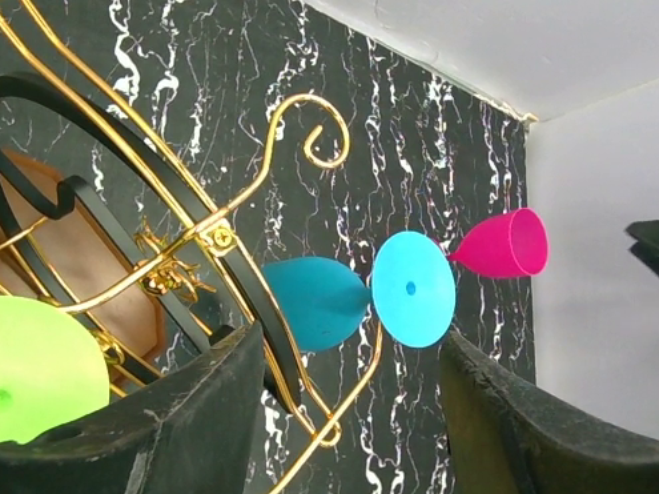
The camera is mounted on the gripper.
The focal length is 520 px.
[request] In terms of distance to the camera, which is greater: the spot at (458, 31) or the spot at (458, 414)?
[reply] The spot at (458, 31)
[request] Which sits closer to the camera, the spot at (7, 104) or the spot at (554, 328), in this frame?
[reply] The spot at (7, 104)
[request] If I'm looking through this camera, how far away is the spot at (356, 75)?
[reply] 72.5cm
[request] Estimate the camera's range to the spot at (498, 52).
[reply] 82.2cm
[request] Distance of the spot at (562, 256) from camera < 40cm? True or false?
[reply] False
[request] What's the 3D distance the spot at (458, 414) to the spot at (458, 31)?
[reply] 76.6cm
